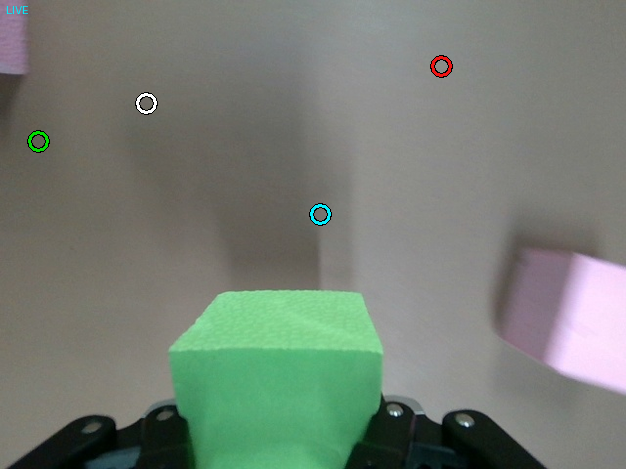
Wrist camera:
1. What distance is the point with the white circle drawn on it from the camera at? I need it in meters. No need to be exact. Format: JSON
{"estimate_m": 0.25}
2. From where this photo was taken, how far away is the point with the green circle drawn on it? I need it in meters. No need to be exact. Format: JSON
{"estimate_m": 0.25}
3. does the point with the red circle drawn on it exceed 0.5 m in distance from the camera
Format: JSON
{"estimate": false}
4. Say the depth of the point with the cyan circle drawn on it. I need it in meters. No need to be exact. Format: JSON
{"estimate_m": 0.25}
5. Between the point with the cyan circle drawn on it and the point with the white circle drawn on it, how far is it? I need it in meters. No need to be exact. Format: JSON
{"estimate_m": 0.14}
